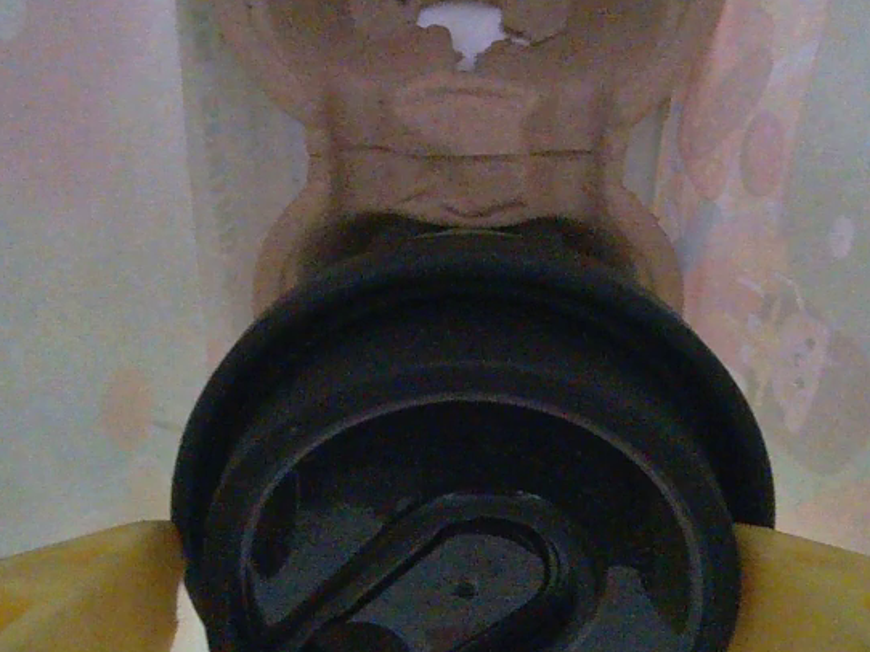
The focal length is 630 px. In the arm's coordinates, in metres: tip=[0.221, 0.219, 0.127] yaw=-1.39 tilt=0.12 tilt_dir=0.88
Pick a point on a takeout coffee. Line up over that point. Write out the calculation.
Takeout coffee: pixel (472, 501)
Where the gripper would land: (448, 553)
Error right in the picture ~ 0.004 m
Error up in the picture ~ 0.014 m
Picture right, in the arm's axes = (cos(yaw), sin(yaw)) = (cos(-1.39), sin(-1.39)) = (0.180, -0.984)
Picture up, in the arm's axes = (-sin(yaw), cos(yaw)) = (0.984, 0.180)
Move = error right * picture right + error up * picture up = 0.004 * (0.180, -0.984) + 0.014 * (0.984, 0.180) = (0.014, -0.001) m
Target = tip + move = (0.221, 0.219) + (0.014, -0.001) = (0.235, 0.218) m
Length of the move = sqrt(0.014**2 + (-0.001)**2) = 0.014 m
Already lined up (within 0.02 m)? 0.014 < 0.02, so yes
